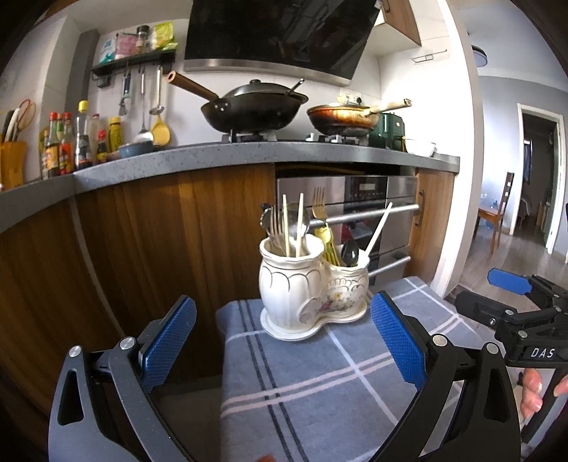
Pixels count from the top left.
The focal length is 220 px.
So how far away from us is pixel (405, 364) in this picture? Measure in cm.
About 6.8 cm
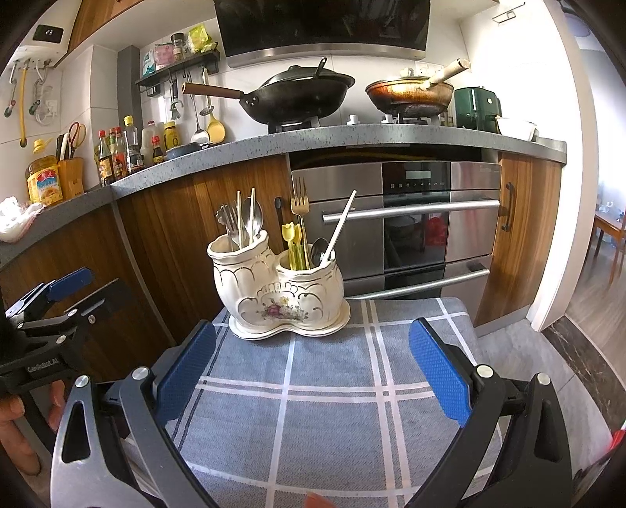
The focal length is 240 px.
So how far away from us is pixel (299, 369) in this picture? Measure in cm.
About 29.5 cm
